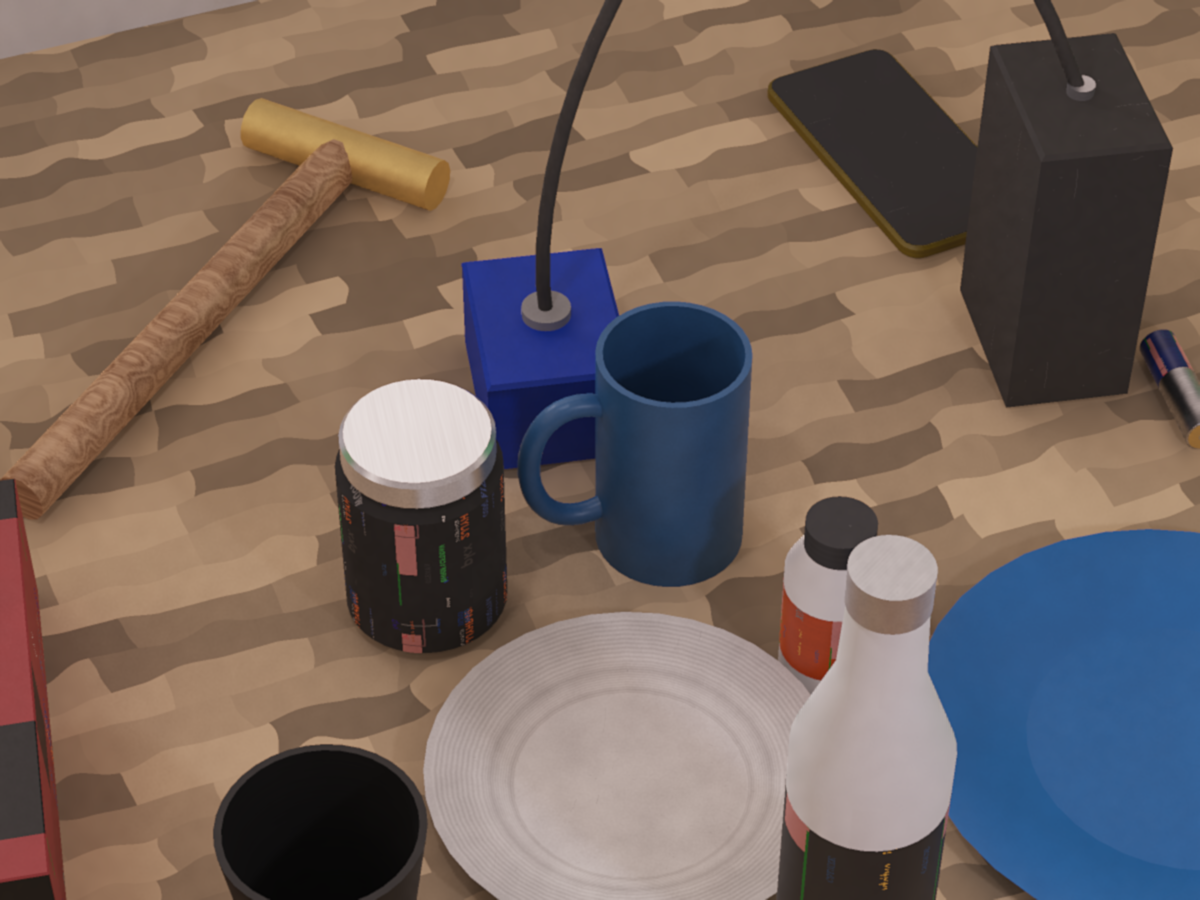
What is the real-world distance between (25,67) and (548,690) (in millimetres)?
534

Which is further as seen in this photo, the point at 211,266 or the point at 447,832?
the point at 211,266

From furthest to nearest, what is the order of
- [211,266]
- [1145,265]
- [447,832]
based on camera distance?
[211,266] → [1145,265] → [447,832]

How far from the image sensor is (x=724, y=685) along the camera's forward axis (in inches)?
46.73

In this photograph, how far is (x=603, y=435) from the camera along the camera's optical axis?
1201 mm

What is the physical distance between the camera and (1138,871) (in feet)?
3.681

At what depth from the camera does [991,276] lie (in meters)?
1.320

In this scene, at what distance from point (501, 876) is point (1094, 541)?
317 millimetres

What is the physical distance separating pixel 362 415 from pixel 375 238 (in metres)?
0.262

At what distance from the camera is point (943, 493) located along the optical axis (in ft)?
4.210

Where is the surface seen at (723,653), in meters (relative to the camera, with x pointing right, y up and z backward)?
(0.053, -0.087, -1.196)

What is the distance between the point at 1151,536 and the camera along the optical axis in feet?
4.078

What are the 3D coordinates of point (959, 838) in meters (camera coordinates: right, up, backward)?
(0.147, -0.159, -1.142)

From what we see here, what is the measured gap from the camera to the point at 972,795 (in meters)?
1.142

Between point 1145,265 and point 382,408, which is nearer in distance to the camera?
point 382,408

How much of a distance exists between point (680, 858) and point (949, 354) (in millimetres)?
335

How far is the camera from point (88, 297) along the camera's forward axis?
1.379m
